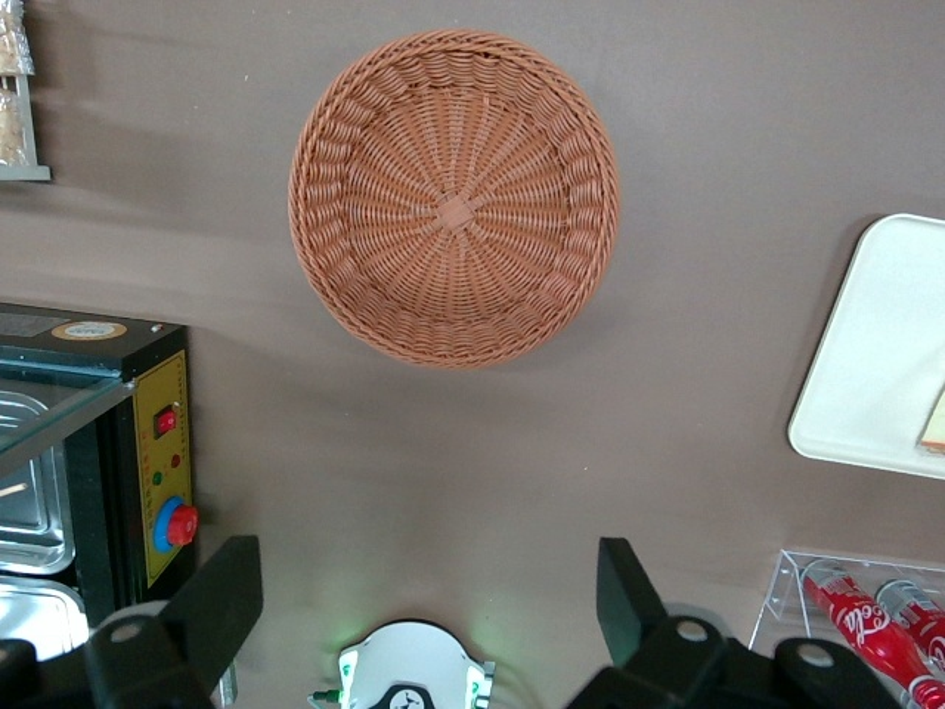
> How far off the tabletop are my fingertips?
44.3 centimeters
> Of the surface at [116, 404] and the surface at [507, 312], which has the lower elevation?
the surface at [507, 312]
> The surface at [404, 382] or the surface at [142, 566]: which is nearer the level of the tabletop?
the surface at [404, 382]
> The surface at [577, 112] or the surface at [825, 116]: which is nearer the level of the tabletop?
the surface at [825, 116]
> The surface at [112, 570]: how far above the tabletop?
13.5 centimeters
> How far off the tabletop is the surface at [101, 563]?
13.3 centimeters
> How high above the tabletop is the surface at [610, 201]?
5.2 centimeters
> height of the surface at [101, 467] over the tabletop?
13.5 centimeters
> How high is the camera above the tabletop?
58.0 centimeters
